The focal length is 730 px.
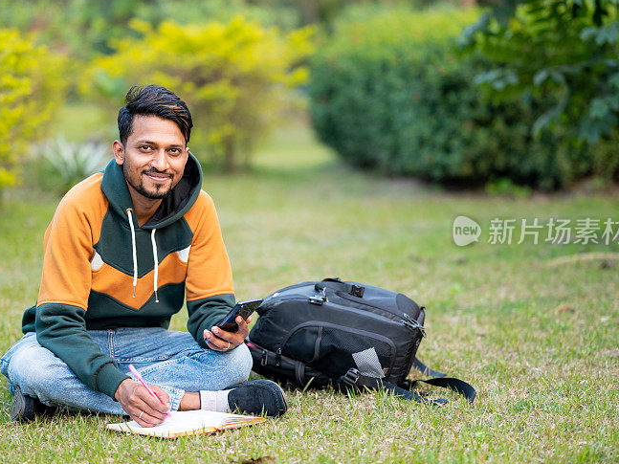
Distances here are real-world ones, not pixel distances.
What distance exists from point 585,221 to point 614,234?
0.58m

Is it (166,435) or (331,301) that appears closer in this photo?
(166,435)

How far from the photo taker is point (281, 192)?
1012cm

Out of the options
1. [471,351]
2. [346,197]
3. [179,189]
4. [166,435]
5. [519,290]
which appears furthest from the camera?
[346,197]

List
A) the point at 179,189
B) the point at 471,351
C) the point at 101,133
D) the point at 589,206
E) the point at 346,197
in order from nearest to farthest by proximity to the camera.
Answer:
the point at 179,189 < the point at 471,351 < the point at 589,206 < the point at 346,197 < the point at 101,133

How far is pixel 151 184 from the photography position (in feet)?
9.27

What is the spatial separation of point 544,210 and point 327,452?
6224 mm

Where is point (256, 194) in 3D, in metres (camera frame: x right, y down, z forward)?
(-0.71, -0.51, 9.82)

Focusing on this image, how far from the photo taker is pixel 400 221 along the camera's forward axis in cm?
798

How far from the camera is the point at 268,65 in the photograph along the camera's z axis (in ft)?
36.7

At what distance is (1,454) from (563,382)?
7.80 feet

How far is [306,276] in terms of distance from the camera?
5.51 m

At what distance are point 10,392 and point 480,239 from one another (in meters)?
4.72

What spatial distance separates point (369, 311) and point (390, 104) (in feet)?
23.1

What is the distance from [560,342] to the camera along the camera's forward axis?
13.0ft

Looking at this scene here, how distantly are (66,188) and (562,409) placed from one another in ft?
22.6

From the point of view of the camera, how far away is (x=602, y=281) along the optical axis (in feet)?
17.0

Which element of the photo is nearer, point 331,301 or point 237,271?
point 331,301

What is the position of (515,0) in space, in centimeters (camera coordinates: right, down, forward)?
(145, -164, 520)

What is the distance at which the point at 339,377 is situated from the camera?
10.7 feet

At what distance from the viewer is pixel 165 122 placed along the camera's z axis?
281 cm

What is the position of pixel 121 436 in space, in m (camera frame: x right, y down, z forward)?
(-0.70, 0.76, 2.67)

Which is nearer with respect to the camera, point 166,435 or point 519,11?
point 166,435
